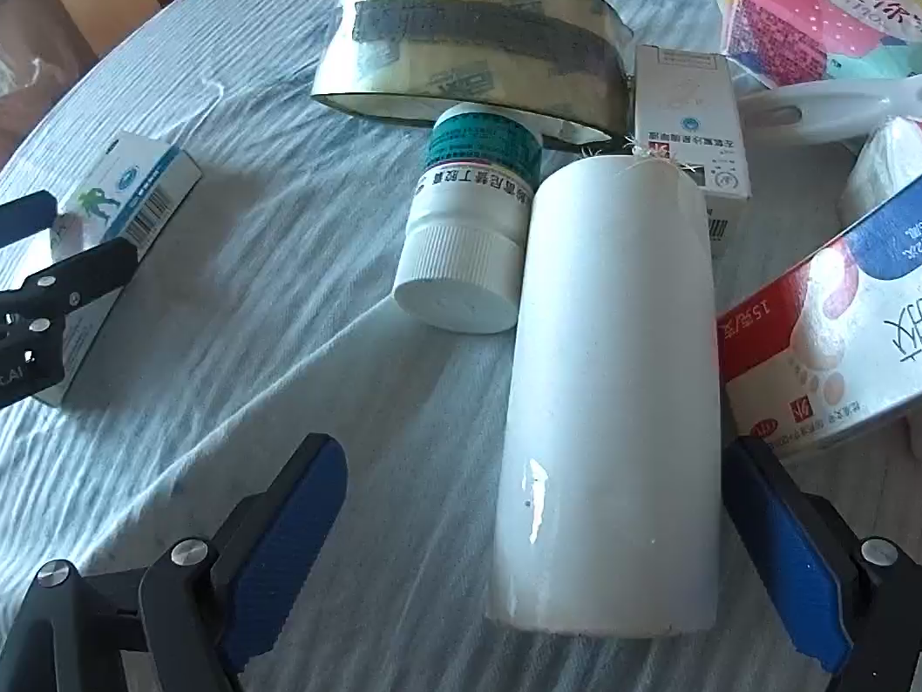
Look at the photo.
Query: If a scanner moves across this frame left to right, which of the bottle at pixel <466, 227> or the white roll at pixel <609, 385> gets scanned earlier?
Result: the bottle
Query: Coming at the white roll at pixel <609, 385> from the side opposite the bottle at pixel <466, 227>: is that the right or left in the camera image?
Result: right
